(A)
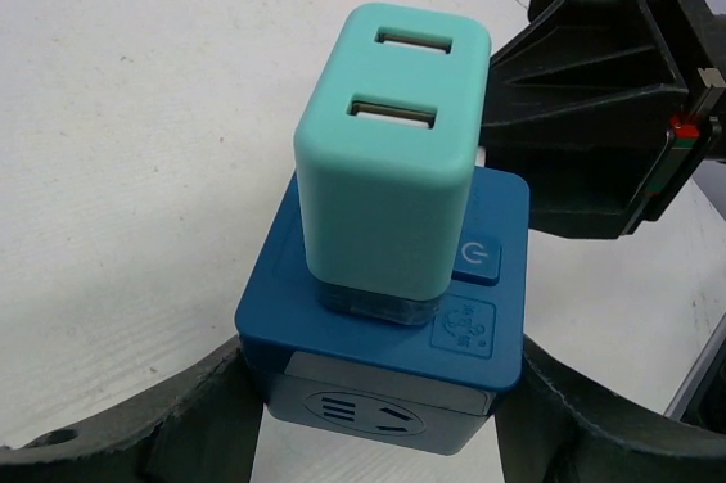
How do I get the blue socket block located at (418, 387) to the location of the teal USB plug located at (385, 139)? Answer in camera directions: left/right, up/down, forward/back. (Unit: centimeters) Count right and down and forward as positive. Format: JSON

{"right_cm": -0.5, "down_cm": -4.3, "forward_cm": -3.2}

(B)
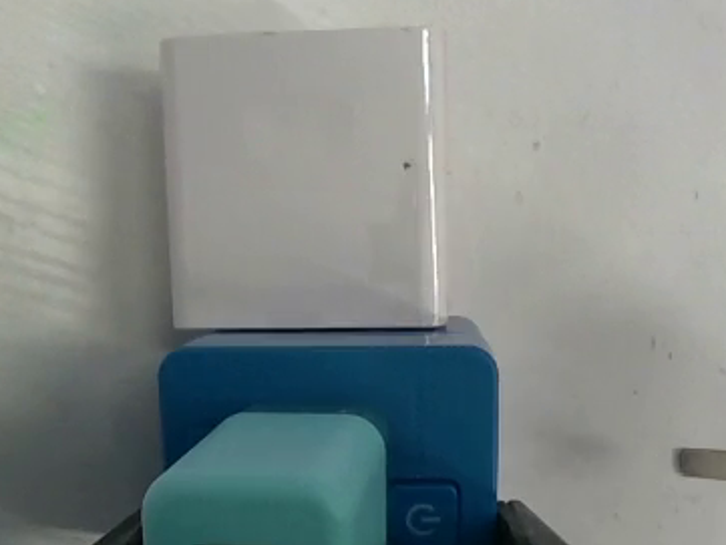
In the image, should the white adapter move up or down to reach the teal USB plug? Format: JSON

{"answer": "down"}

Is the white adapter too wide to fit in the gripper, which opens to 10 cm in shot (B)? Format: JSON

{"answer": false}

